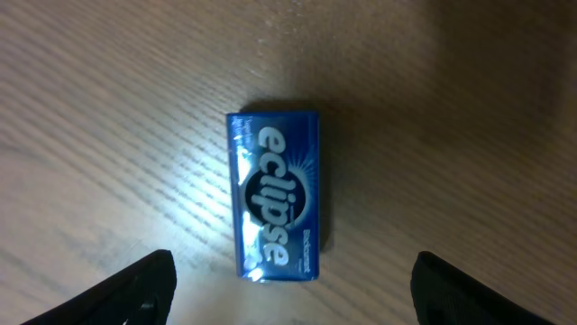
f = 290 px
Question: What is the vertical displacement of the blue wrapper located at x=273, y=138 from the gripper axis in the tool frame?
Answer: up 1.1 in

Question: Would a 0.8 in advance of the TCP along its approach vector fall short of the blue wrapper?
Answer: yes

